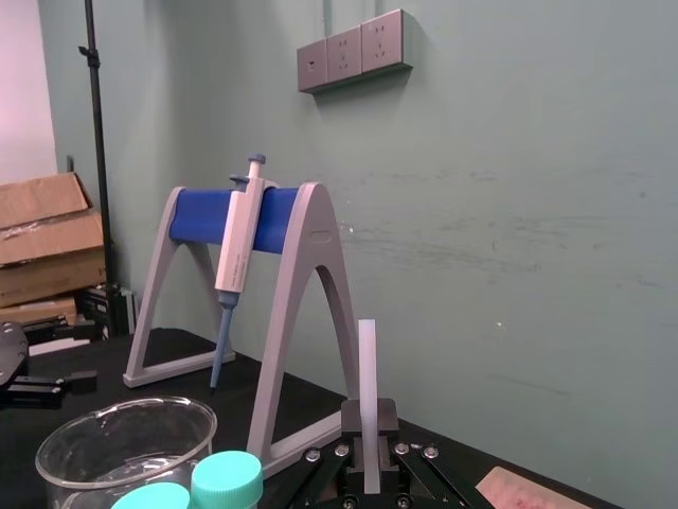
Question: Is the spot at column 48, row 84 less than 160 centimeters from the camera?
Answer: no

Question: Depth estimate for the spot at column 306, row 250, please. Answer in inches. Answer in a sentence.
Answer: The camera sees the spot at column 306, row 250 at a depth of 15.5 inches.

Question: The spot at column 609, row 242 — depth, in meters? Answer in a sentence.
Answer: Relative to the camera, the spot at column 609, row 242 sits at a depth of 0.550 meters.

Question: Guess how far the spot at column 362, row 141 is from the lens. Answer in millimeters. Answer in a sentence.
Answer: From where the picture was taken, the spot at column 362, row 141 is about 810 millimeters away.

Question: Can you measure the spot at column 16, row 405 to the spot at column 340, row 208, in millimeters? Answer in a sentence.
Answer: Between the spot at column 16, row 405 and the spot at column 340, row 208, the distance is 642 millimeters.

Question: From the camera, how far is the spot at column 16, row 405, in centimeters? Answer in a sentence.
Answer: The spot at column 16, row 405 is at a depth of 31.6 centimeters.

